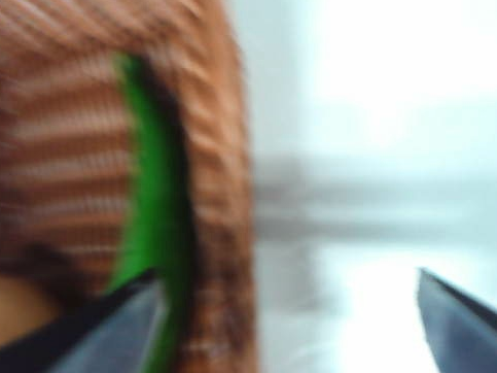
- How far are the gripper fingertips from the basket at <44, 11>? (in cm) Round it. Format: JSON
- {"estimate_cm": 16}
